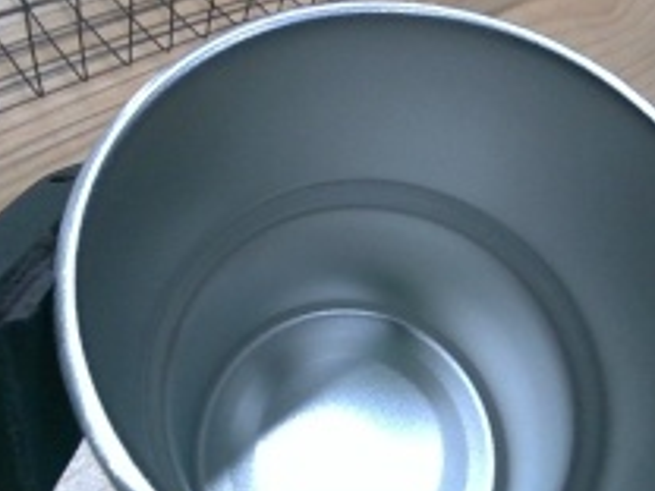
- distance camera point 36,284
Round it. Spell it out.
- seven centimetres
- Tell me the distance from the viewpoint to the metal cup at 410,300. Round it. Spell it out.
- thirteen centimetres
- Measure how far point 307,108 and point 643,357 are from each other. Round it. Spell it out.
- six centimetres
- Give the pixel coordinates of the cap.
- no cap in this image
